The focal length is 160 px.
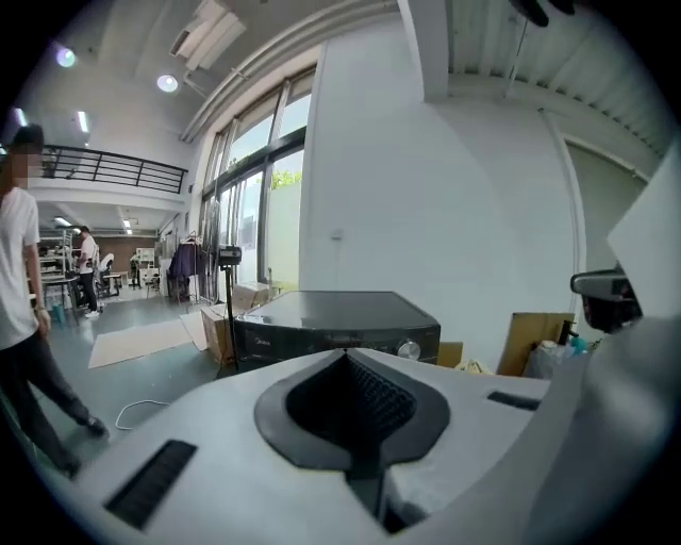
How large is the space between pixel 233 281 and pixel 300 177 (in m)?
2.01

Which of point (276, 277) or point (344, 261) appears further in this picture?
point (276, 277)

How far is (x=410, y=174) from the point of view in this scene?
3.333ft

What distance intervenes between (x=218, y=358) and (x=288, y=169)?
237.2cm

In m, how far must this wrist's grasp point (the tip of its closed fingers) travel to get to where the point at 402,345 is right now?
0.33

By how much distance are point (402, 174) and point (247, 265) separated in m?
2.36

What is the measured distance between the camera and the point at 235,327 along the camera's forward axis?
15.85 inches

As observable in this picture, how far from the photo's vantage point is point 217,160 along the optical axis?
2.82m

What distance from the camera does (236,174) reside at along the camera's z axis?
228.6 centimetres

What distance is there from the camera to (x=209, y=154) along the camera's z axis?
2.86 m

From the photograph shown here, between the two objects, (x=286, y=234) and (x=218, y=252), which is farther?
(x=286, y=234)

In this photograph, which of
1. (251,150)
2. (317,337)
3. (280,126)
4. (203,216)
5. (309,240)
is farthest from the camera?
(203,216)

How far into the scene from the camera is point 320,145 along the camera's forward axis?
1.31 m

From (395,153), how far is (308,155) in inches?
32.45

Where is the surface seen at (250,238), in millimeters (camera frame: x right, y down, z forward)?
(-1385, -478, 2220)

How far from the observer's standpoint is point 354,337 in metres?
0.38

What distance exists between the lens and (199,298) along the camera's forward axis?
3.00 meters

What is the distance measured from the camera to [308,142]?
1343 mm

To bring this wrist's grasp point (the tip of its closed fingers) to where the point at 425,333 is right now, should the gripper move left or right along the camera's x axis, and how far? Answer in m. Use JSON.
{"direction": "right", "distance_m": 0.208}

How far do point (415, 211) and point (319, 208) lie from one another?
0.78 metres

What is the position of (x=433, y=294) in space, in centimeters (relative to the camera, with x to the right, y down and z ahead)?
(62.2, 16.2, 100.8)

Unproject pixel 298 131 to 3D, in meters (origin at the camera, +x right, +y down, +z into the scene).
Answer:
(-0.567, -1.801, 1.661)

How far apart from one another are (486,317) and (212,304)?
4172 millimetres

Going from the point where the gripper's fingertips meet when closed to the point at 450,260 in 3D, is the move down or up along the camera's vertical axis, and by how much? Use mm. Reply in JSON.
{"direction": "up", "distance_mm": 122}

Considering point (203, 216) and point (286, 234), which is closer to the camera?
point (286, 234)

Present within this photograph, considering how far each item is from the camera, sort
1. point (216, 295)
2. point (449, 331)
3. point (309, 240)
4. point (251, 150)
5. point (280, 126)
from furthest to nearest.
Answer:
point (216, 295), point (251, 150), point (280, 126), point (309, 240), point (449, 331)

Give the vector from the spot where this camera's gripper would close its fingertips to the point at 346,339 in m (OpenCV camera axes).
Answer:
(0.002, 0.114, 0.265)
